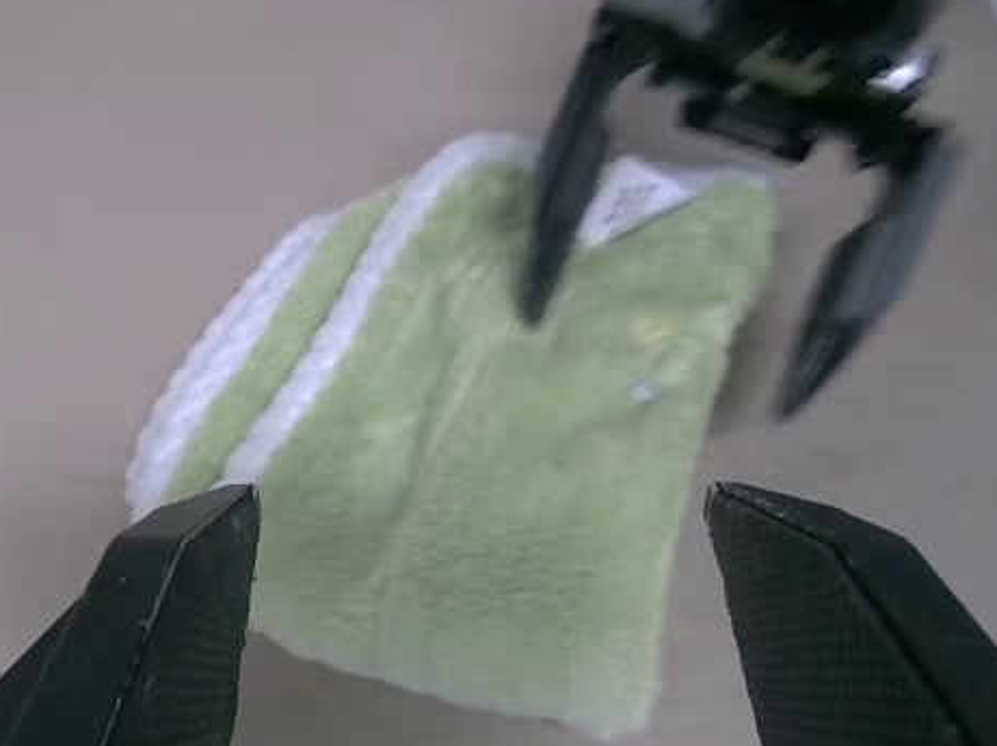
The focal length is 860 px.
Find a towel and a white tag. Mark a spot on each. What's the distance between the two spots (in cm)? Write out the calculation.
Towel: at (472, 476), depth ≈ 19.5 cm
White tag: at (641, 191), depth ≈ 22.6 cm
Gap in the image plane ≈ 8.9 cm
Depth gap = 22.6 − 19.5 = 3.1 cm
Total distance = √(gap in the image plane² + depth gap²) = √(8.9² + 3.1²) = 9.4 cm
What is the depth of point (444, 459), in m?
0.198
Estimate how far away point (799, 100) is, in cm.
19.8
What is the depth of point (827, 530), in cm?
8.0
